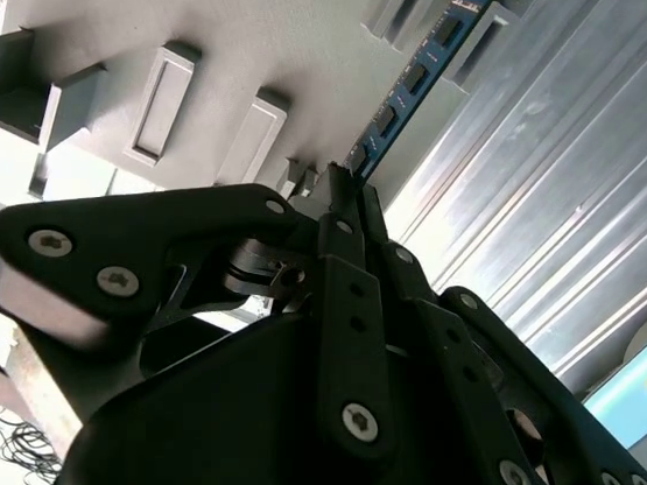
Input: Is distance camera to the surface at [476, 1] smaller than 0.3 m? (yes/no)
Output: yes
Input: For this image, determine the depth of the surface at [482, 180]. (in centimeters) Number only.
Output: 25.4
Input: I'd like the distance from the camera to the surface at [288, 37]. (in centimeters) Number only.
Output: 20.9
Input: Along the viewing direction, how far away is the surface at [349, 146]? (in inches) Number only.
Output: 9.4
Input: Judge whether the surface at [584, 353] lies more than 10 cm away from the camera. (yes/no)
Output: yes
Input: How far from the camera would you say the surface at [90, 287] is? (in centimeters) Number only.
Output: 7.1
